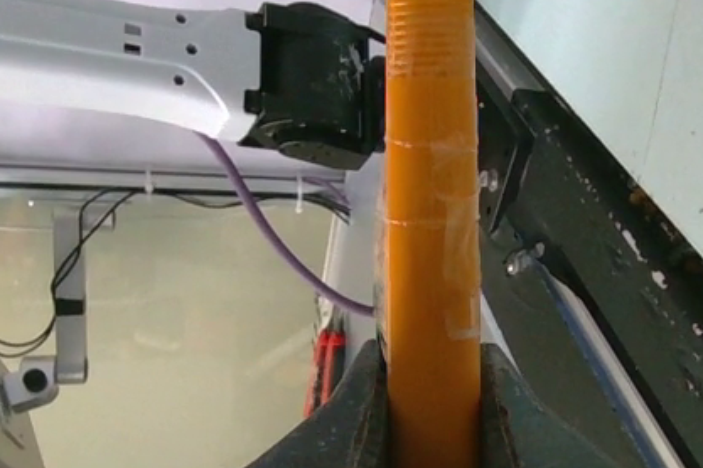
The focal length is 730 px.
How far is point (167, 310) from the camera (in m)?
1.097
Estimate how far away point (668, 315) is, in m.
0.292
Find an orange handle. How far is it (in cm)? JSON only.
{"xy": [432, 191], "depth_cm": 10.4}
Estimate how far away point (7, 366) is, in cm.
80.5
